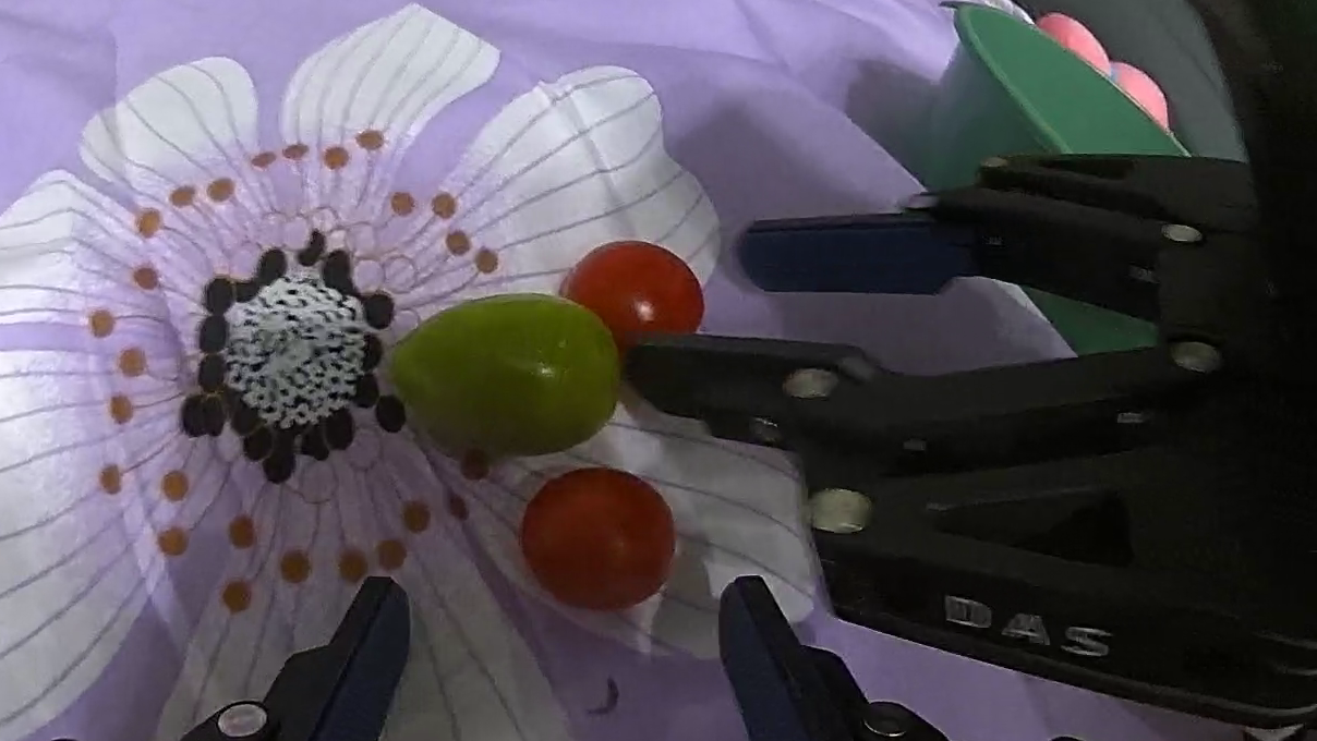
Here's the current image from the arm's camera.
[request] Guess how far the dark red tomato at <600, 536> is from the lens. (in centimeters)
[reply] About 12.0cm.
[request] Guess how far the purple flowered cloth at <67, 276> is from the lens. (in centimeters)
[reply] About 11.1cm.
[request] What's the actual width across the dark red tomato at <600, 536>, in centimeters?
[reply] About 2.9cm.
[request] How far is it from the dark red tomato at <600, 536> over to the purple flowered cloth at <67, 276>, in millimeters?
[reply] Straight line: 123mm.
